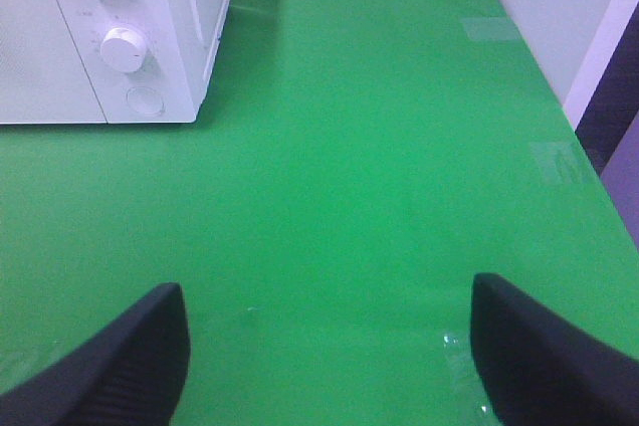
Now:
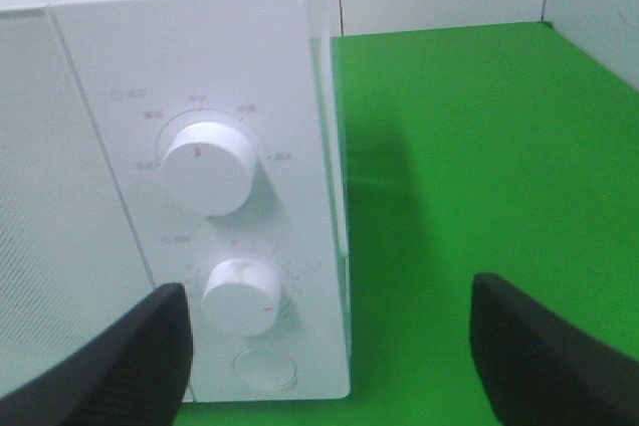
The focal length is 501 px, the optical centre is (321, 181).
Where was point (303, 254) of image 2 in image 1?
[157, 27]
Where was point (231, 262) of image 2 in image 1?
[116, 29]
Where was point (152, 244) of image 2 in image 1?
[70, 15]
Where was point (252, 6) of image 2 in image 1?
out of view
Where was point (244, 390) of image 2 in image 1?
[135, 114]
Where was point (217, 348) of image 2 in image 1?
[116, 85]
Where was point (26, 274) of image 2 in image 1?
[0, 30]
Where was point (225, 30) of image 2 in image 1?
out of view
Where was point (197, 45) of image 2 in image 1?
out of view
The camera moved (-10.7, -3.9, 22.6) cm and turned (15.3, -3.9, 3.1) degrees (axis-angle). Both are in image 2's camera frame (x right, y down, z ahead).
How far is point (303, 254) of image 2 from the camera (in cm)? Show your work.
In image 1: (157, 27)
Lens distortion: small
Without the rotation = (157, 27) rotated by (-15.3, 3.9, -3.1) degrees = (196, 174)
Disparity in x = 196 - 303 = -107 px
Pixels from centre = 196 - 321 = -125 px
Depth = (focal length × move right - pixels from centre × move ahead) / disparity = (501 × (-10.7) - (-125) × 22.6) / (-107) = (-5360.7 - (-2825)) / (-107) = -2535.7 / (-107) = 23.7 cm
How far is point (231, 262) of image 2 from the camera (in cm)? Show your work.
In image 1: (116, 29)
Lens distortion: small
Without the rotation = (116, 29) rotated by (-15.3, 3.9, -3.1) degrees = (158, 179)
Disparity in y = 179 - 262 = -83 px
Pixels from centre = 179 - 181 = -2 px
Depth = (focal length × move down - pixels from centre × move ahead) / disparity = (501 × (-3.9) - (-2) × 22.6) / (-83) = (-1953.9 - (-45.2)) / (-83) = -1908.7 / (-83) = 23.0 cm
